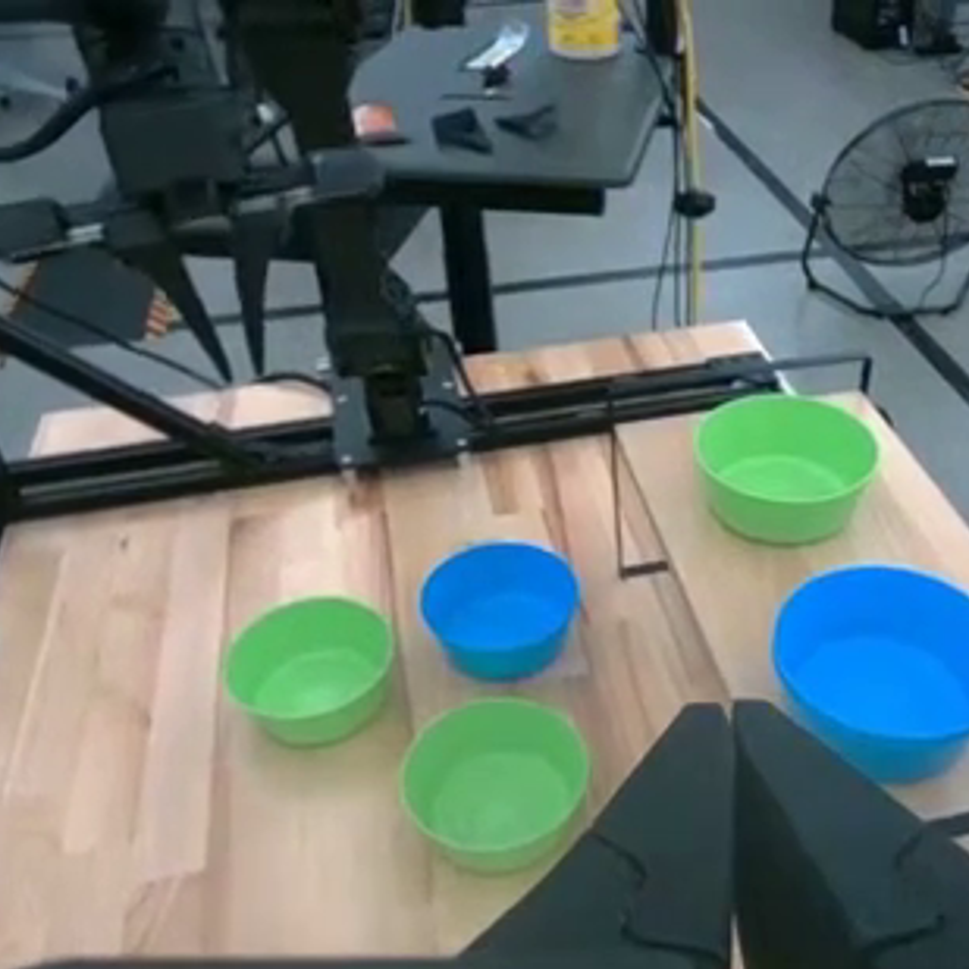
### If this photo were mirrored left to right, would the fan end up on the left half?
yes

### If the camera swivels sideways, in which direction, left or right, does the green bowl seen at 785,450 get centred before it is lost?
right

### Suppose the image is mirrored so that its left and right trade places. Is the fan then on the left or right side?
left

